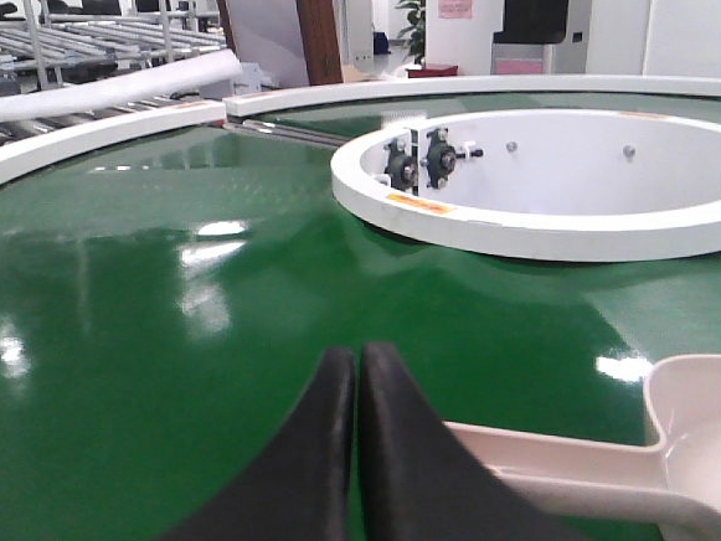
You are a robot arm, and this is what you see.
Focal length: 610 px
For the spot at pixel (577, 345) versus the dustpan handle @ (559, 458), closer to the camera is the dustpan handle @ (559, 458).
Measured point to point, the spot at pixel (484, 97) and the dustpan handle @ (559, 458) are 141.3 cm apart.
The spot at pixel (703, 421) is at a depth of 36.1 cm.
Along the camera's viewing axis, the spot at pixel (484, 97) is 154.1 cm out.
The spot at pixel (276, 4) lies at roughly 195.1 cm from the camera.
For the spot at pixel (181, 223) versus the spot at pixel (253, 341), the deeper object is the spot at pixel (181, 223).
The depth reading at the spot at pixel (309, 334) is 49.2 cm.
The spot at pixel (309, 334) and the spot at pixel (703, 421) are 27.2 cm apart.
